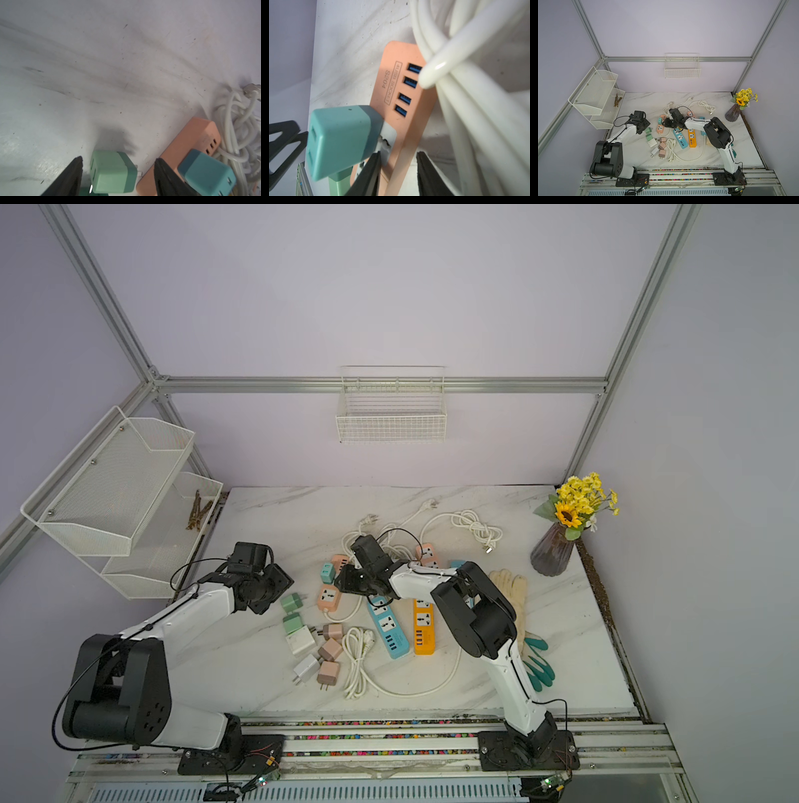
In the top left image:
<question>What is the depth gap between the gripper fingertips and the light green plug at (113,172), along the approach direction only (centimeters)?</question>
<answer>1.0</answer>
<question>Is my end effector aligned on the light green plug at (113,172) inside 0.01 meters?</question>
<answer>Nope.</answer>
